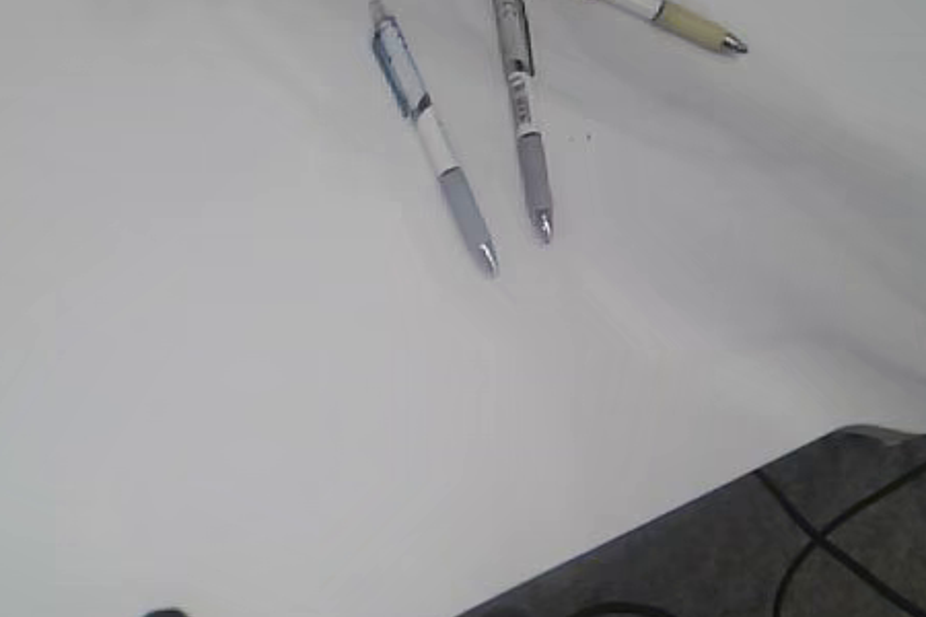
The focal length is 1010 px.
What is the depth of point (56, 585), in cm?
40.5
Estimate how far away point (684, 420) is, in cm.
49.2
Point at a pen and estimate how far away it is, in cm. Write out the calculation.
Position in the image: (389, 46)
Edges: (370, 3), (490, 274)
Apparent size = √((490 − 370)² + (274 − 3)²) = 296 px
Physical size ≈ 14.8 cm
Depth = focal length × physical size / apparent size = 1010 × 14.8 / 296 = 50.5 cm
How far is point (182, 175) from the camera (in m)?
0.46
